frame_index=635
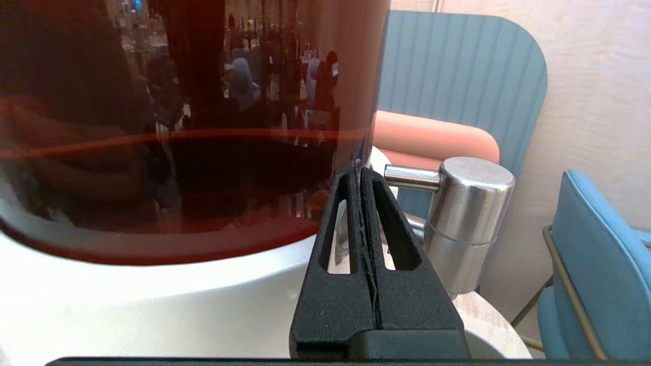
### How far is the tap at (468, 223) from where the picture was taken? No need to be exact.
0.11 m.

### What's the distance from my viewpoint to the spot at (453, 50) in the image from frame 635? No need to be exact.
0.94 m.

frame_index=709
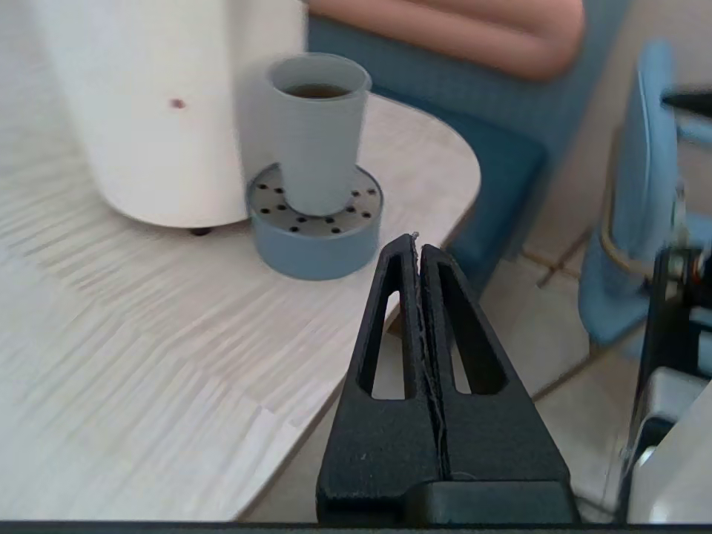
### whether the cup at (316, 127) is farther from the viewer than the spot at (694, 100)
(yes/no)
No.

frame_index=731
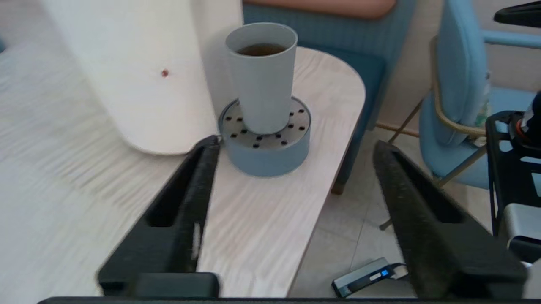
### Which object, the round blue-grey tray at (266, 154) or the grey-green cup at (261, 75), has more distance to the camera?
The round blue-grey tray.

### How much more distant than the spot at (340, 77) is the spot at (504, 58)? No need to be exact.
0.50 m.

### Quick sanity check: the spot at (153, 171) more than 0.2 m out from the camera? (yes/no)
Yes.

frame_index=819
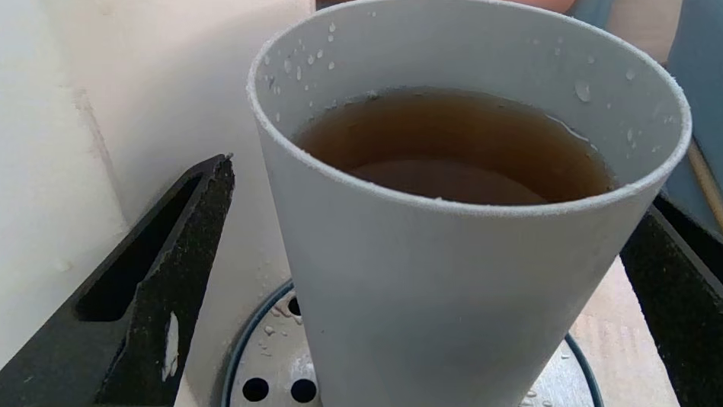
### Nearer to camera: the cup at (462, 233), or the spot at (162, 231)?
The cup at (462, 233).

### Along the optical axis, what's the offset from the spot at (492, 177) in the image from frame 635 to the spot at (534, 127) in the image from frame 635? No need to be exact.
0.83 m.

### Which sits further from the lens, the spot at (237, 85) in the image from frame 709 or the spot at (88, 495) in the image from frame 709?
The spot at (237, 85) in the image from frame 709.

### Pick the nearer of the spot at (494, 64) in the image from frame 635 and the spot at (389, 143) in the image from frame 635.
The spot at (494, 64) in the image from frame 635.

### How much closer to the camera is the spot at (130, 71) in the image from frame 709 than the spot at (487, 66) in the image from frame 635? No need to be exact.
0.57 m.

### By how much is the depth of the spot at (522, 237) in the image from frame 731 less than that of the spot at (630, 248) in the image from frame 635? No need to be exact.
0.18 m.

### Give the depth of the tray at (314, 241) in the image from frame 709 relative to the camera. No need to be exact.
0.40 m.

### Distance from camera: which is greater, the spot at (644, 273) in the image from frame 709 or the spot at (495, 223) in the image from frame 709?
The spot at (495, 223) in the image from frame 709.

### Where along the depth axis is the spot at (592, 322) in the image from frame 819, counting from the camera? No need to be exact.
0.24 m.

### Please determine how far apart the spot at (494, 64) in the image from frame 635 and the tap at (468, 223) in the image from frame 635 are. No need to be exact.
0.97 m.

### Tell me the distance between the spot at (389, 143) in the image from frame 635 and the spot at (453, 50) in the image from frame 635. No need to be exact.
0.33 m.

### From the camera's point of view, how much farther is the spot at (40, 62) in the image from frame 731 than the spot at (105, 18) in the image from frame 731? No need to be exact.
0.36 m.

